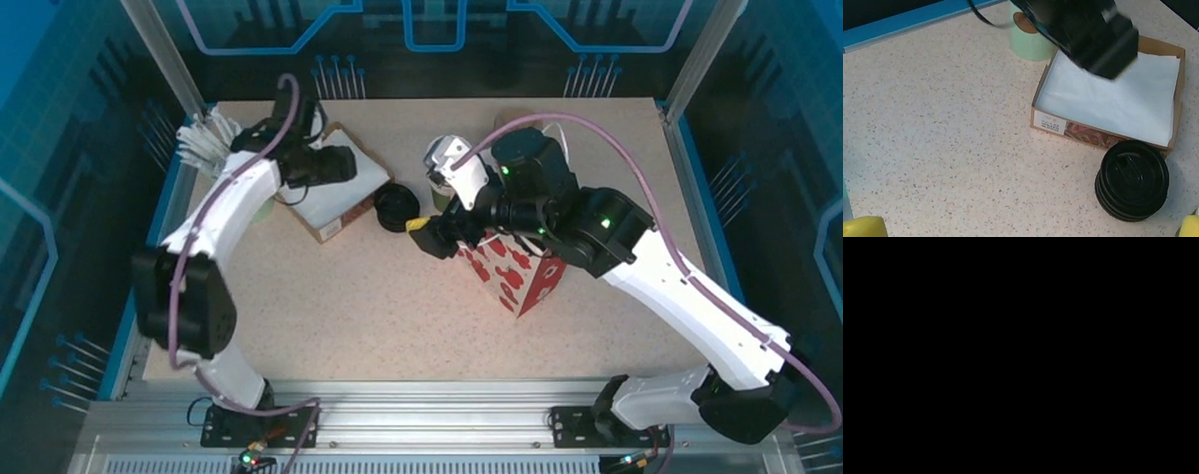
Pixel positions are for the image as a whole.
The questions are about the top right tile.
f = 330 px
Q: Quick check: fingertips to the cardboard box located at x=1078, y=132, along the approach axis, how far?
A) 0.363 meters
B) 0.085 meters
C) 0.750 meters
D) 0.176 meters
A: A) 0.363 meters
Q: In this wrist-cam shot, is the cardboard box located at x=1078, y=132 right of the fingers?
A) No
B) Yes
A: B) Yes
